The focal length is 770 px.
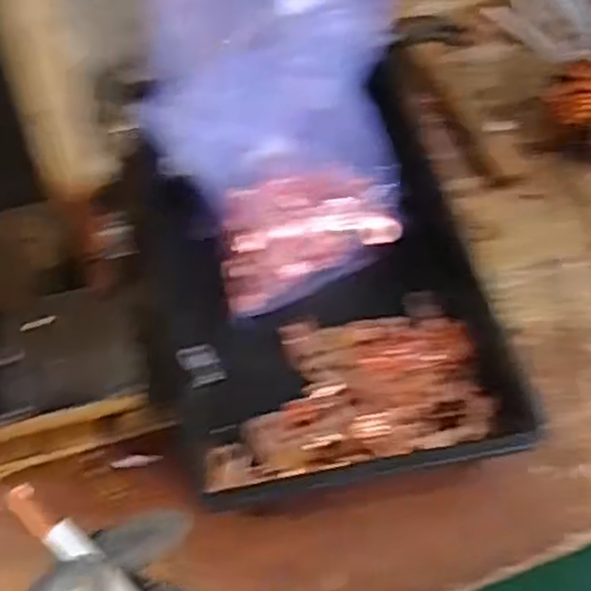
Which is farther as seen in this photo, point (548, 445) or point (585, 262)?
point (585, 262)

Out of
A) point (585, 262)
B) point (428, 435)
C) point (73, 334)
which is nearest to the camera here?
point (73, 334)

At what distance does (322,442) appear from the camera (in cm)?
57.5

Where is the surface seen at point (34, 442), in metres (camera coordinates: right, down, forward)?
(-0.188, 0.105, 0.551)

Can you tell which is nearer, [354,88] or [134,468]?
[134,468]

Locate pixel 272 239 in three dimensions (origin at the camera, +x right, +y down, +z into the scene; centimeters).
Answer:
(-1.8, -4.4, 60.2)

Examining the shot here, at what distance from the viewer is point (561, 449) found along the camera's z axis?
58.6 cm

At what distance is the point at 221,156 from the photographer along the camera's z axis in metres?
0.605

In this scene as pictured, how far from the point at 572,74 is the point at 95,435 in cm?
54.8

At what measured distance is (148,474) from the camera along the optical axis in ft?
1.813

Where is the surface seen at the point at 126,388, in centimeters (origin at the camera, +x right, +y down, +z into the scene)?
(-11.6, 6.4, 53.0)

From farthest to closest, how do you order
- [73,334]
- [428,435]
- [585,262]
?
1. [585,262]
2. [428,435]
3. [73,334]

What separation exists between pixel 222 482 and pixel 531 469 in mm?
224

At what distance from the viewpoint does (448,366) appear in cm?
61.3

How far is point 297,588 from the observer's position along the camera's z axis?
53.5 centimetres

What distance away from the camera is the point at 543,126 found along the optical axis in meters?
0.728

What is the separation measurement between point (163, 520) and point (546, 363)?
1.397 feet

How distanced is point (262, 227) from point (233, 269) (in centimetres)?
4.0

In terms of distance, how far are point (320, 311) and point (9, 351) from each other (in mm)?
268

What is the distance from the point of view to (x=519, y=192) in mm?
702

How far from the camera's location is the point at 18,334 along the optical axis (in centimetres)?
51.3

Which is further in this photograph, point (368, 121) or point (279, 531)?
point (368, 121)
